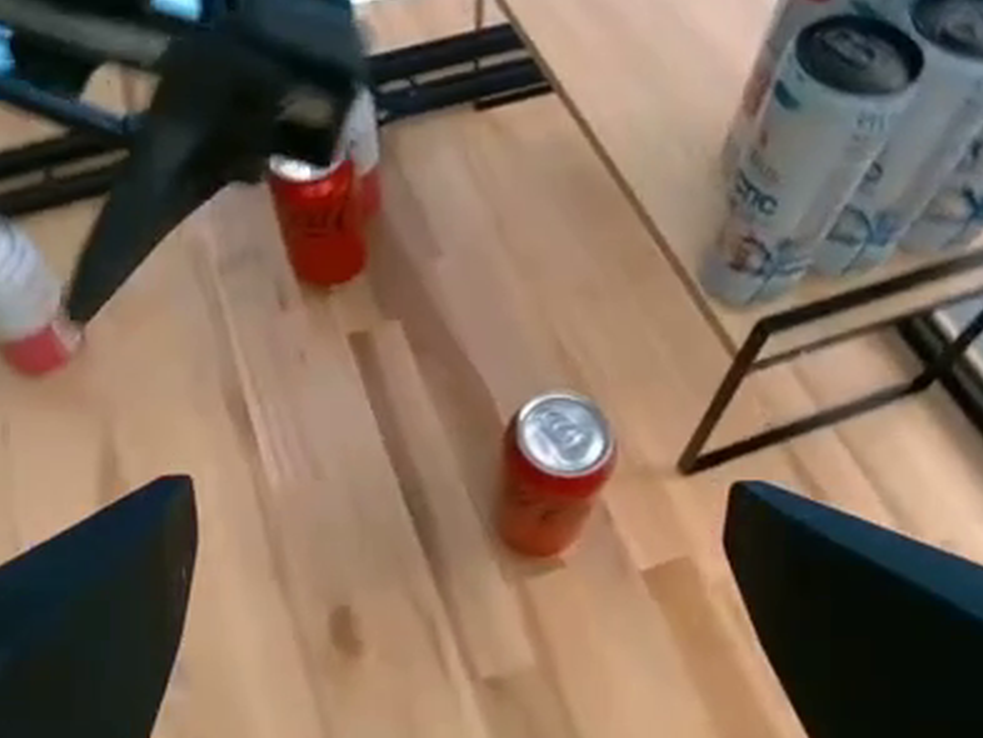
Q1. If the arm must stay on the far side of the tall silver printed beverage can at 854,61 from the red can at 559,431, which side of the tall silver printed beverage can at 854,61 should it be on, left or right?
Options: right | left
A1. right

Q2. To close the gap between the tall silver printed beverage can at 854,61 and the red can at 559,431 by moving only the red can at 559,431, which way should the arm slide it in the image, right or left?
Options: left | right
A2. right

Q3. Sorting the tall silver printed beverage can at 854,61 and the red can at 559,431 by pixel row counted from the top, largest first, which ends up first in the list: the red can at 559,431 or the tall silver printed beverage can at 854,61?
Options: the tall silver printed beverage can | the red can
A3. the red can

